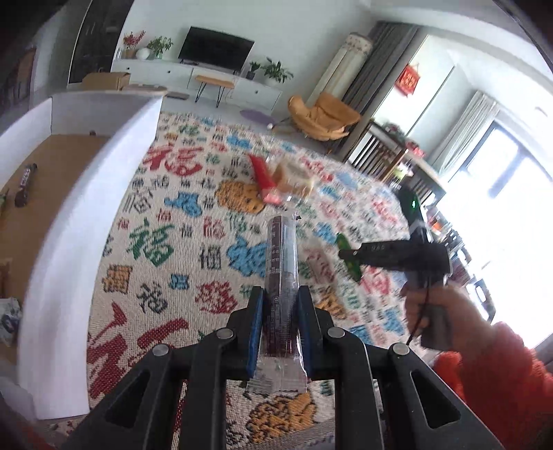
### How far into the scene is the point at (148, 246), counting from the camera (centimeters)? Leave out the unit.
22.8

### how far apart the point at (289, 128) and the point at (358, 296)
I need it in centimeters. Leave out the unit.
250.6

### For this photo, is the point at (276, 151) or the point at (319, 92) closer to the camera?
point at (276, 151)

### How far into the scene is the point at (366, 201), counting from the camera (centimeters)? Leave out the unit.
63.8

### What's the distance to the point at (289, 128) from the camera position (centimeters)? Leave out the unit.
238.5

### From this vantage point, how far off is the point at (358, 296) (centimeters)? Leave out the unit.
33.5

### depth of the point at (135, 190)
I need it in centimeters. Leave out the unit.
27.0

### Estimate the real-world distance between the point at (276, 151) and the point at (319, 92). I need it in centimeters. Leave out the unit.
247.8

